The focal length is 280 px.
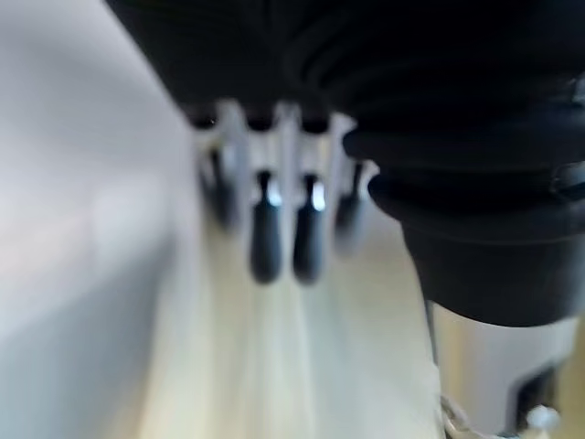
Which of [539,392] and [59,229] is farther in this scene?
[59,229]

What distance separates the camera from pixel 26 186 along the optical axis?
17.7 cm

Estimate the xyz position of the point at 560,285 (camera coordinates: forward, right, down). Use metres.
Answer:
(0.076, 0.069, 0.013)

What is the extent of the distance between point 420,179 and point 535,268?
37mm

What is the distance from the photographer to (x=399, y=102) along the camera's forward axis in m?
0.07

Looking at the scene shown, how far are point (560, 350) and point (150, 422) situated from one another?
216 millimetres

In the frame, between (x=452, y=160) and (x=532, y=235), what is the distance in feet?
0.08

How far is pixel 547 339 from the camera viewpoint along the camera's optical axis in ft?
0.28

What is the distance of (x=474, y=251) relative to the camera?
0.08 m

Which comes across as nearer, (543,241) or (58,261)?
(543,241)

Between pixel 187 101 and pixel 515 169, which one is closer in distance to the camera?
pixel 515 169

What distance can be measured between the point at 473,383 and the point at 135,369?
0.19 meters

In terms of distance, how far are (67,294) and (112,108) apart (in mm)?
135

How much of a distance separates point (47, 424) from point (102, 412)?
0.087ft

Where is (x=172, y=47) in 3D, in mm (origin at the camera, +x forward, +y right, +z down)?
(80, -35, -52)

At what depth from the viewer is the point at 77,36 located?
20.4 centimetres

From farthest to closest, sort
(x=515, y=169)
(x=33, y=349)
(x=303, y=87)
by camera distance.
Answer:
(x=33, y=349)
(x=303, y=87)
(x=515, y=169)

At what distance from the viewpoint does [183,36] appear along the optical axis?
0.08 m

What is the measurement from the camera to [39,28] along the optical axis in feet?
0.62

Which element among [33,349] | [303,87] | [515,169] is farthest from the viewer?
[33,349]

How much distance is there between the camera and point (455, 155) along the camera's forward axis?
0.06m

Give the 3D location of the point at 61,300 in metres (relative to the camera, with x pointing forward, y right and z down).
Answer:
(0.174, -0.143, 0.039)

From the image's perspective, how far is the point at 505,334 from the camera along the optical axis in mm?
86
